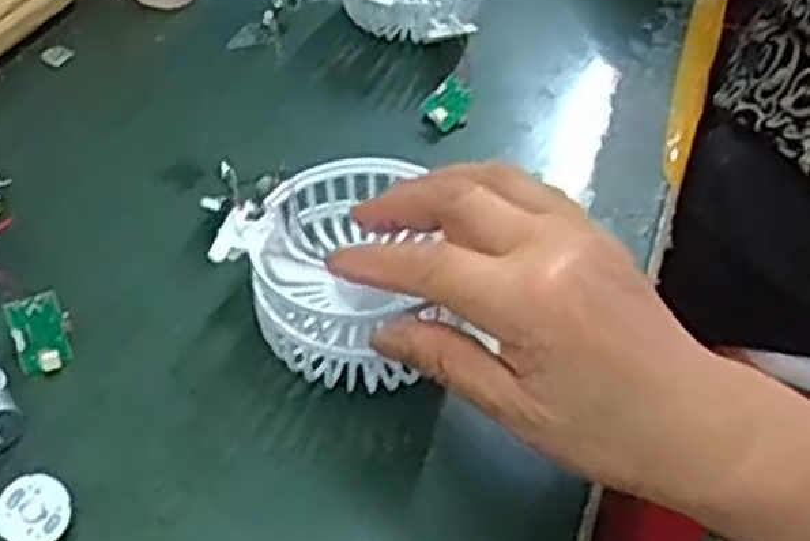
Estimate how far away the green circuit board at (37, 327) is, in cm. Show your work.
Edge pixels: (29, 295), (53, 374)
Real span ~ 3.4 cm
Span in the image = sqrt((53 - 29)**2 + (374 - 295)**2) = 83 px
Focal length ~ 960 px
Distance from the camera = focal length * real span / span in the image = 960 * 3.4 / 83 = 39.3 cm
